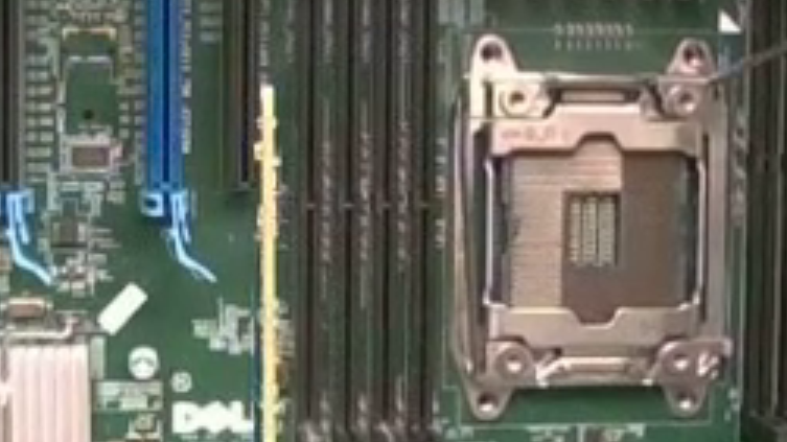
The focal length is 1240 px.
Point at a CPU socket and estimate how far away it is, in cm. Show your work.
Location: (587, 177)
Endpoints: (591, 73), (591, 387)
Span in the image = 387 − 73 = 314 px
True span ≈ 8.5 cm
Depth = focal length × true span ÷ span in the image = 1240 × 8.5 ÷ 314 = 33.6 cm
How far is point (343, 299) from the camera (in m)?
0.331
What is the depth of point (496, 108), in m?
0.331
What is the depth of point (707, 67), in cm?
33.9
